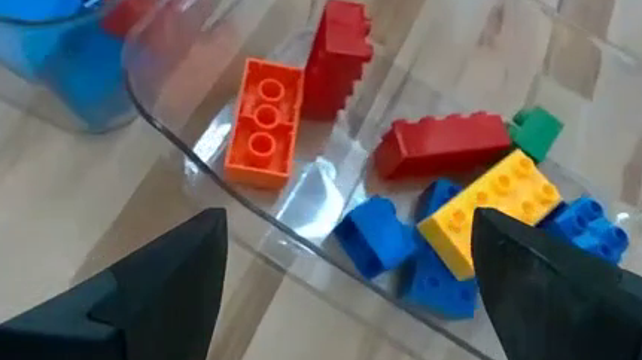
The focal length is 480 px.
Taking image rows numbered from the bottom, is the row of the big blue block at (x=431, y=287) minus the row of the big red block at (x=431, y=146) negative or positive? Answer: negative
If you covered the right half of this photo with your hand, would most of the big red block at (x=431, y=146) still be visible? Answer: no
